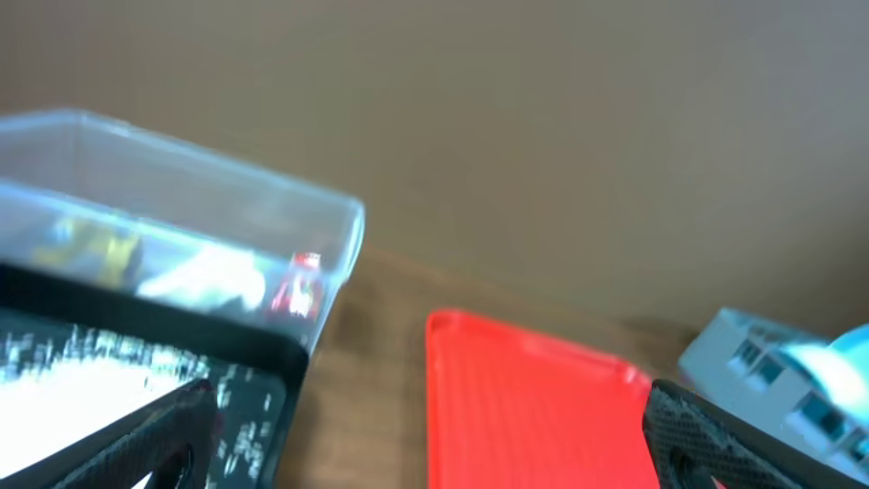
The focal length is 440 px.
1. How distant is the black tray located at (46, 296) from the gripper fingertips, in cm?
About 35.0 centimetres straight-line.
